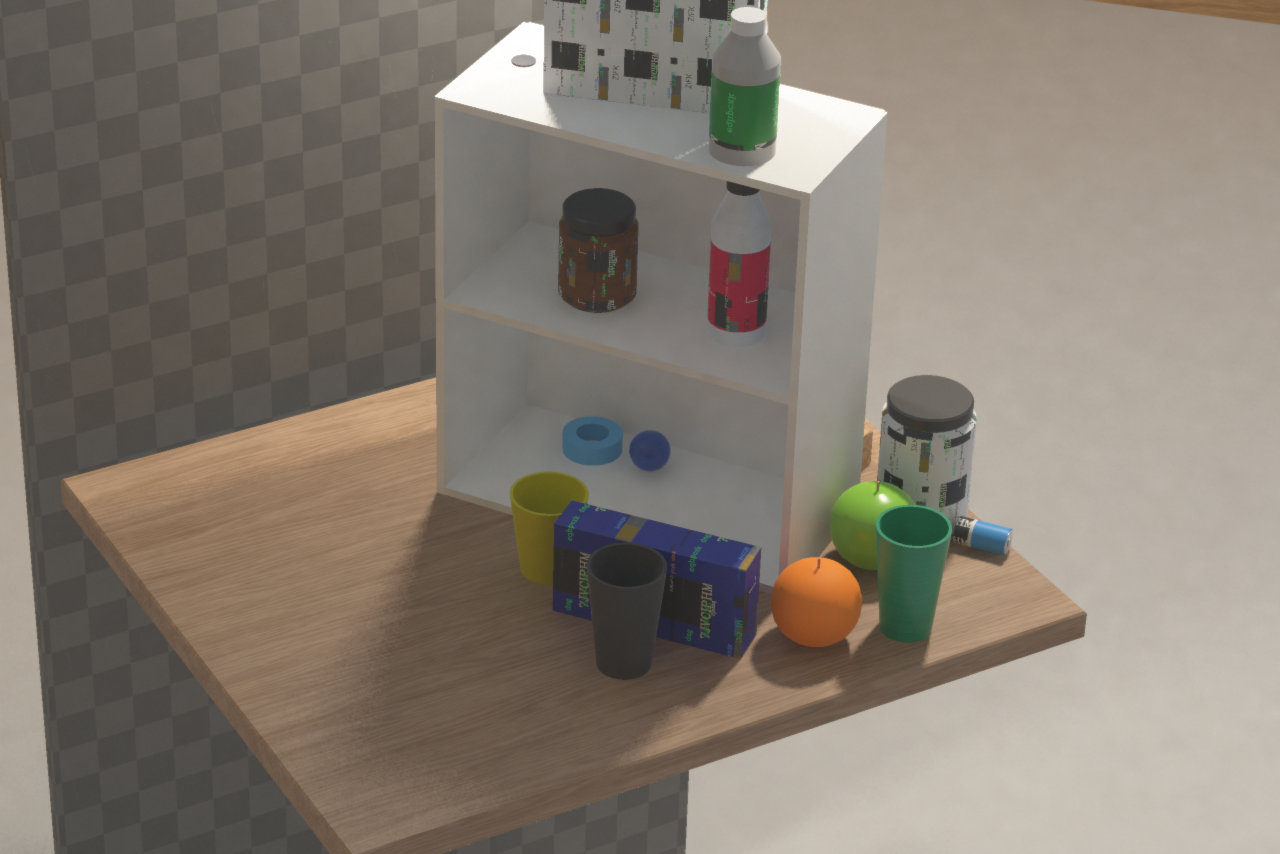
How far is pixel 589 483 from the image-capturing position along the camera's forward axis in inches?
132.78

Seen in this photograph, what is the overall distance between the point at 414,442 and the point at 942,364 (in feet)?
6.17

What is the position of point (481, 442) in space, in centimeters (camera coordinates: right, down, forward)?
(-15.3, 1.5, 341.2)

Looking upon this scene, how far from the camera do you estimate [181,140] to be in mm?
3318

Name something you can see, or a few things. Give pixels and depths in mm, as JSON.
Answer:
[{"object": "jar", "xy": [929, 443], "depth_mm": 3255}]

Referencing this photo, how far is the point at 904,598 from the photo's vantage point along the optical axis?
10.347 feet

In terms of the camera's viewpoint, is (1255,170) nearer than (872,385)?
No

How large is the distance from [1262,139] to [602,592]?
3.00m

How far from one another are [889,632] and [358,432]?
0.59 metres

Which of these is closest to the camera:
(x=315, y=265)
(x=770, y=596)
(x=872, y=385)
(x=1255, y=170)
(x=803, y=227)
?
(x=803, y=227)

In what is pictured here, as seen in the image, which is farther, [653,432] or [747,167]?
[653,432]

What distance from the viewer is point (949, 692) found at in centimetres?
452.6

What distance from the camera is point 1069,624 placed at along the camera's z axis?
322.9cm

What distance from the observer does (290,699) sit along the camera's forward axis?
3090 mm

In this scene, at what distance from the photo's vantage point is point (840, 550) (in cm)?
325.9

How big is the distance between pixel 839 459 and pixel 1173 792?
4.143 ft

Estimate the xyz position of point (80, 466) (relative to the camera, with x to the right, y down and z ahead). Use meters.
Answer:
(-0.544, 0.038, 3.443)

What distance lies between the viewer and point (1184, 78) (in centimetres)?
599.6
